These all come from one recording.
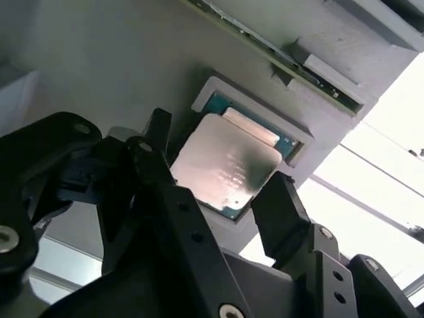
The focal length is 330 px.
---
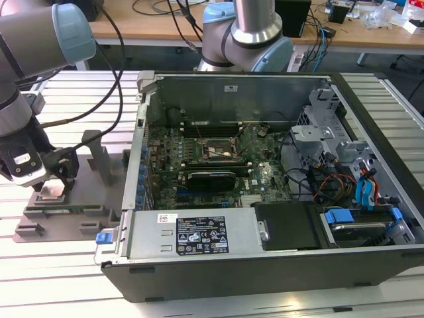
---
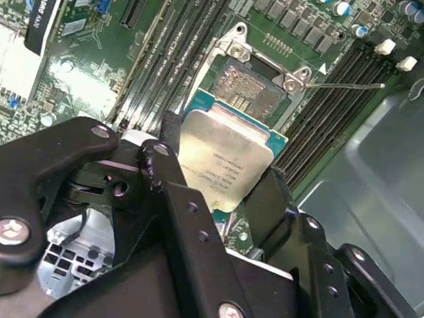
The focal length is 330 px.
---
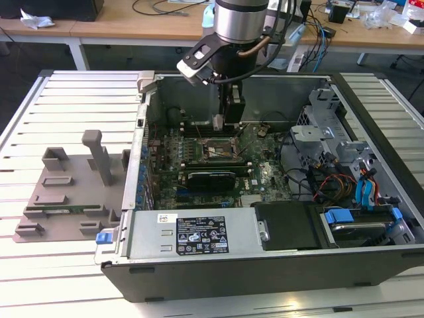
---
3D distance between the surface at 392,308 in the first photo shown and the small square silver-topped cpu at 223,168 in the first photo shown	3.5in
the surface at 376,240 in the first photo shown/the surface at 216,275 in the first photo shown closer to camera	the surface at 216,275 in the first photo shown
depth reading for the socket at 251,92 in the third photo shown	9.9in
